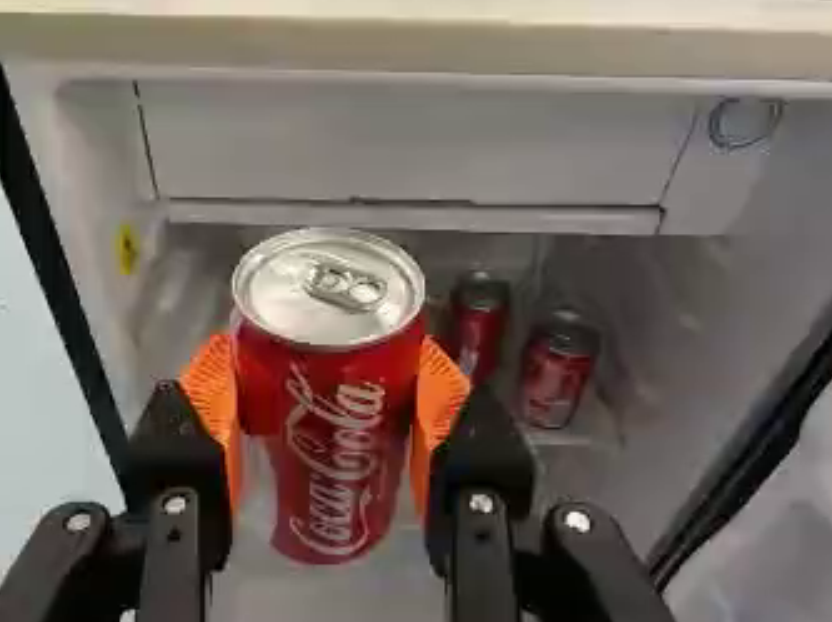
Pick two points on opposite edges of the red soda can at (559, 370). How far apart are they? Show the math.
Actual size ≈ 5.9 cm
Edge pixels: (522, 355), (586, 382)
Apparent size = sqrt((586 - 522)^2 + (382 - 355)^2) = 69 px
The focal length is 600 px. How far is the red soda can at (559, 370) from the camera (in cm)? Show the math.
Distance from the camera = focal length * actual size / apparent size = 600 * 5.9 / 69 = 51.3 cm
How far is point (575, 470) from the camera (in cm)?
56.6
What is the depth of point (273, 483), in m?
0.19
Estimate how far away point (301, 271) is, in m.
0.18
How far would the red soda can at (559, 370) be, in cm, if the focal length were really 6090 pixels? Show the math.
Distance from the camera = focal length * actual size / apparent size = 6090 * 5.9 / 69 = 520.7 cm
